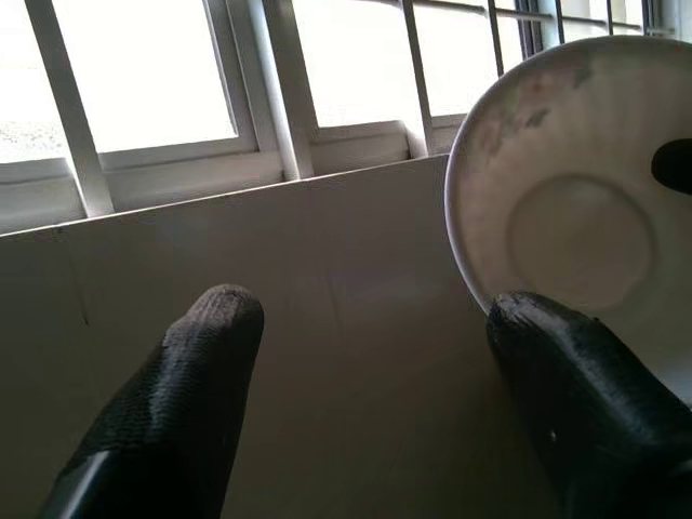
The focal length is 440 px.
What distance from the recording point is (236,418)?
8.4cm

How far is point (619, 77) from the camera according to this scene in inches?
7.31

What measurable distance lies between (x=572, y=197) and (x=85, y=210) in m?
0.325

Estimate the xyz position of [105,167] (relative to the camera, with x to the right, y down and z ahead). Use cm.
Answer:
(-19.6, -7.4, 35.0)

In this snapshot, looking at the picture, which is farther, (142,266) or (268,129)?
(268,129)

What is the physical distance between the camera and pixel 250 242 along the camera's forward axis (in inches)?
13.39

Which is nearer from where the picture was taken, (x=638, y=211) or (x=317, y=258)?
(x=638, y=211)

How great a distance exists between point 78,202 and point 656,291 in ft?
1.248

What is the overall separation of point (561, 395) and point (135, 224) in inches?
11.25

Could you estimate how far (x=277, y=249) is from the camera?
35.5 centimetres

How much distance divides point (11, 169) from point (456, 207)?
31.8cm

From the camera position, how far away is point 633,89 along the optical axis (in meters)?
0.188

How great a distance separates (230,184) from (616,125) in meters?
0.317

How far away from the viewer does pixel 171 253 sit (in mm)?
305

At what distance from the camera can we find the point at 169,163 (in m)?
0.381

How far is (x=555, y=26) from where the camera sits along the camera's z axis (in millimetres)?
748

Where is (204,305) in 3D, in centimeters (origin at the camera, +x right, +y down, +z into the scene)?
(-2.7, 0.9, 8.2)

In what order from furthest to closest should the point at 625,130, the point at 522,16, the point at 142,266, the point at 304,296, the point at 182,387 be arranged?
the point at 522,16
the point at 304,296
the point at 142,266
the point at 625,130
the point at 182,387

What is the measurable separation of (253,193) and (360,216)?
10.5 centimetres

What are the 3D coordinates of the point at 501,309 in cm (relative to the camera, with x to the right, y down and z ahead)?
(3.2, 1.1, 9.4)

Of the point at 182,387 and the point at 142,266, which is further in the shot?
the point at 142,266

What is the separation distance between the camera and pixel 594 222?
21.1 cm

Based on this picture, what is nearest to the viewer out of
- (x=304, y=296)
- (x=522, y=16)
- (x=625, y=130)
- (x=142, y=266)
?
(x=625, y=130)
